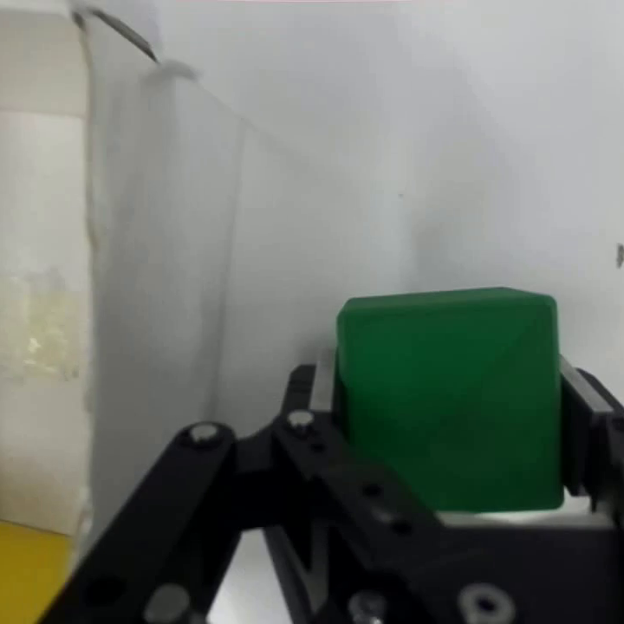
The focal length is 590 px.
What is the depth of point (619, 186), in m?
0.20
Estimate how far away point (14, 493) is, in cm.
24.8
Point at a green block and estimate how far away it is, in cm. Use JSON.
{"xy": [445, 354], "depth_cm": 14.5}
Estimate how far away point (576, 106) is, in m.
0.20
